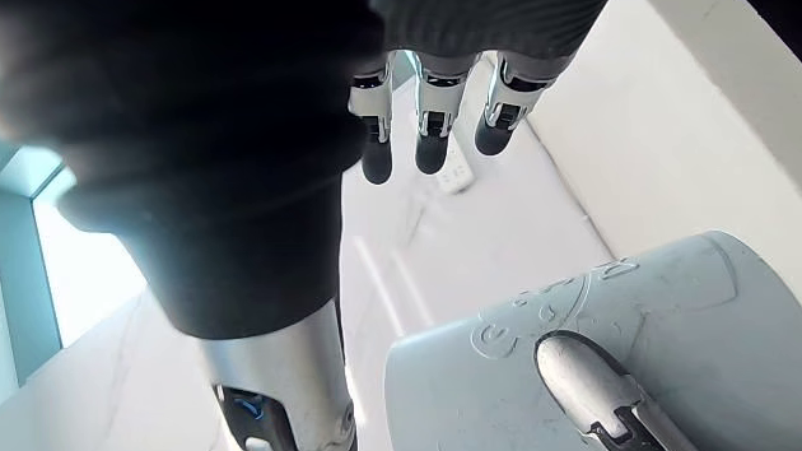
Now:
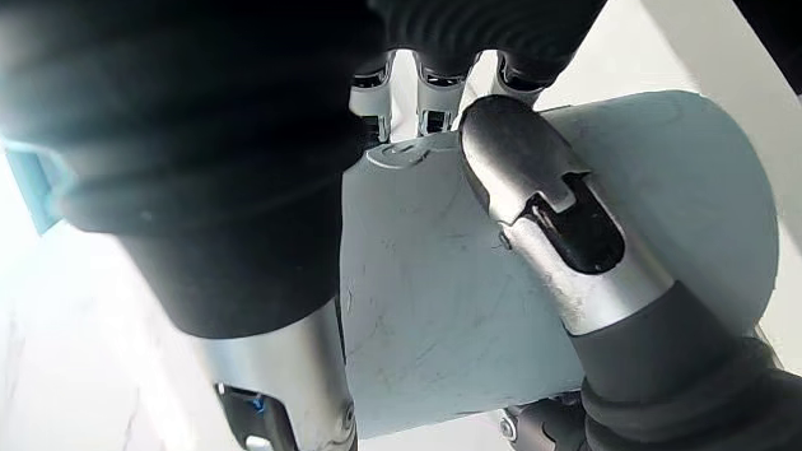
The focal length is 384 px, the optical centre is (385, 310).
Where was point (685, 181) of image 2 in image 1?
[801, 359]
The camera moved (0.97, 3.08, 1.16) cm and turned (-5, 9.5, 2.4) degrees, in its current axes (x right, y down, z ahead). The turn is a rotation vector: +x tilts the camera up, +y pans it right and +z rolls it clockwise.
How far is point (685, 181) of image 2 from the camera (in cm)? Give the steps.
Match in image 1: (801, 359)
Lens distortion: small
With the camera's turn undone = (801, 359) rotated by (5, -9.5, -2.4) degrees = (682, 307)
Parallax in y = 307 - 181 = 126 px
Pixels from centre = 307 - 310 = -3 px
Depth = (focal length * move down - pixels from centre * move ahead) / parallax = (384 * 3.08 - (-3) * 1.16) / 126 = (1182.72 - (-3.48)) / 126 = 1186.2 / 126 = 9.4 cm
